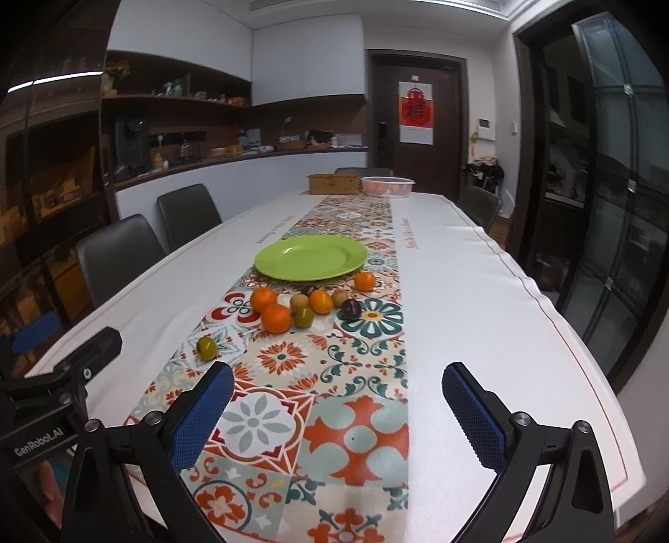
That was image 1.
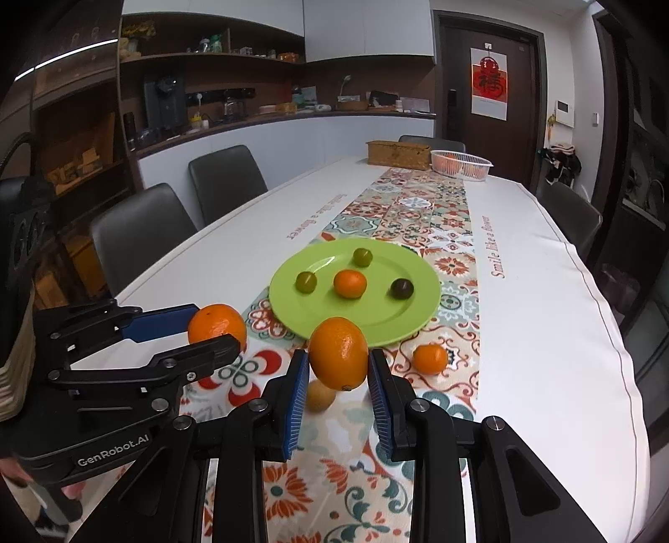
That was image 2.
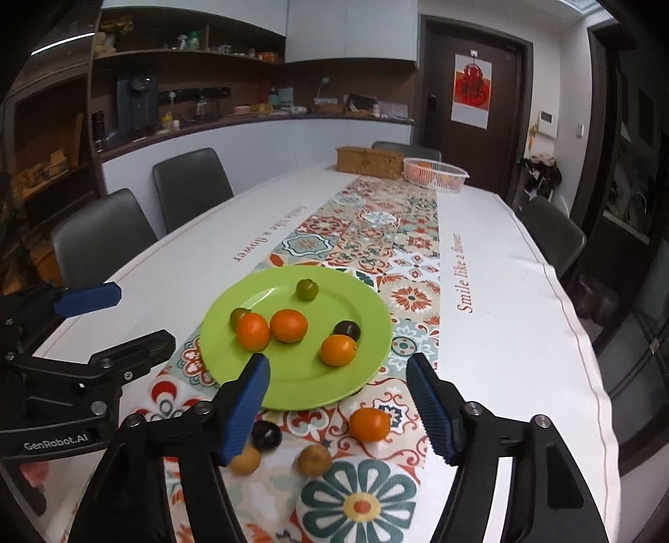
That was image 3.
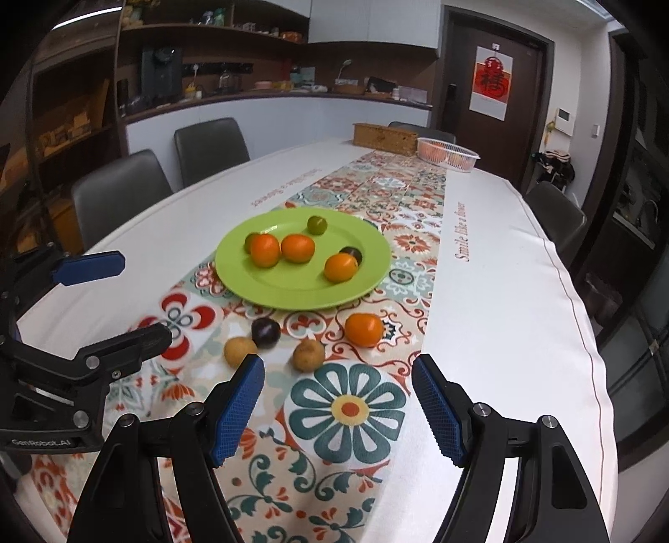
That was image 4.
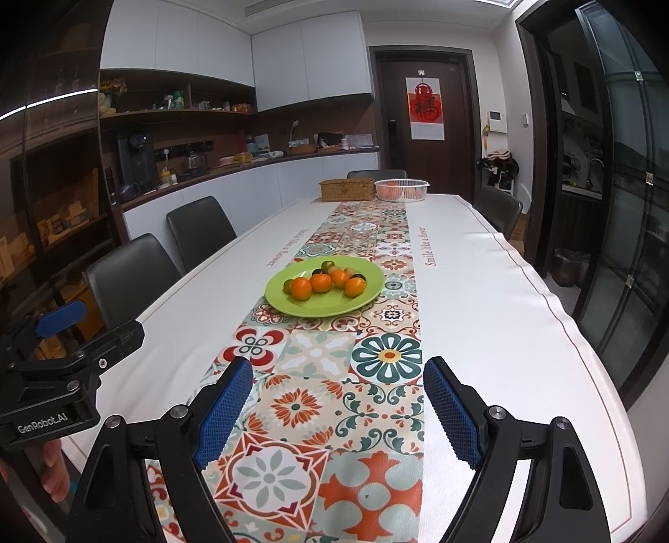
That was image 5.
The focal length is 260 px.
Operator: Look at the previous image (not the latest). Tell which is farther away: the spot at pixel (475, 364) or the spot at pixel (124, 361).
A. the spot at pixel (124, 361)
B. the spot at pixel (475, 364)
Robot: B. the spot at pixel (475, 364)
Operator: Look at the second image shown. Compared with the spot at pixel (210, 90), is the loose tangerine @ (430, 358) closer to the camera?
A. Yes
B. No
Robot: A. Yes
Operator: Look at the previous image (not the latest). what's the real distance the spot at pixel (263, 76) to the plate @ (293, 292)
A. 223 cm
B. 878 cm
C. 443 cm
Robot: A. 223 cm
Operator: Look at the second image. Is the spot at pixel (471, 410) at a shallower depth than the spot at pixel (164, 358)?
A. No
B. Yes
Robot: A. No
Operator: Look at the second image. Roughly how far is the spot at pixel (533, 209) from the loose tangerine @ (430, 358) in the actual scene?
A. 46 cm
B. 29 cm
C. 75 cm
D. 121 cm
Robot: C. 75 cm
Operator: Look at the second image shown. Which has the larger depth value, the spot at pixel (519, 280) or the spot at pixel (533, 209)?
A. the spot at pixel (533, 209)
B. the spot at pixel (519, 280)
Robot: A. the spot at pixel (533, 209)
